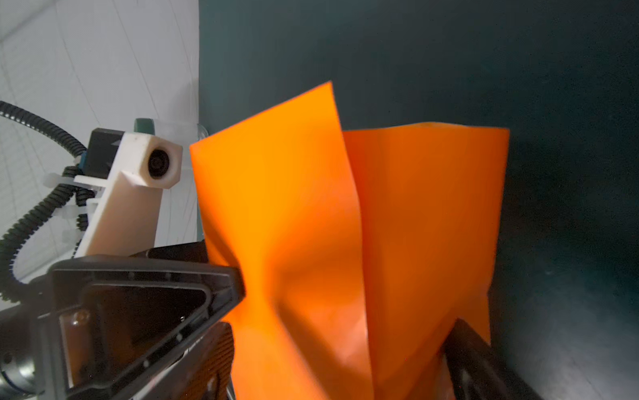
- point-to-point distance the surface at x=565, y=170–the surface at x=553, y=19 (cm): 6.3
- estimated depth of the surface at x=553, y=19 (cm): 10.8
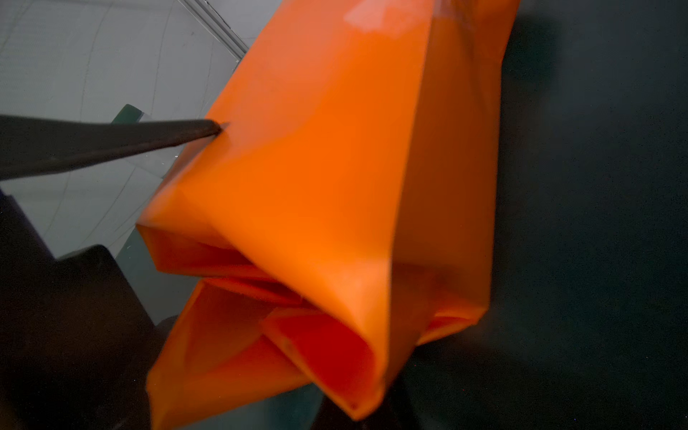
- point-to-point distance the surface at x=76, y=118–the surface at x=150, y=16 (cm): 26.0
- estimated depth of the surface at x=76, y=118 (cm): 44.5
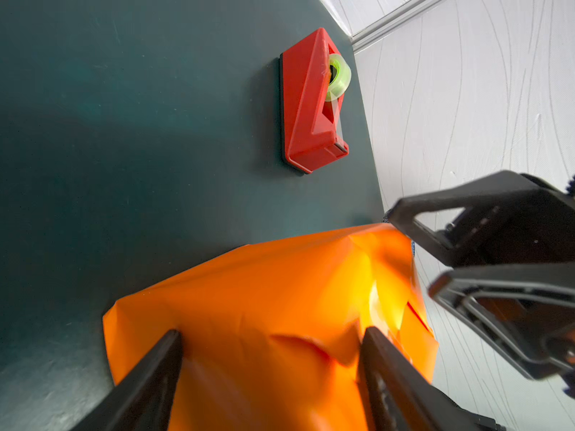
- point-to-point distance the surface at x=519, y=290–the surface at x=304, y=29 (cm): 44.6
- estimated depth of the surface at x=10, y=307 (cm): 10.0
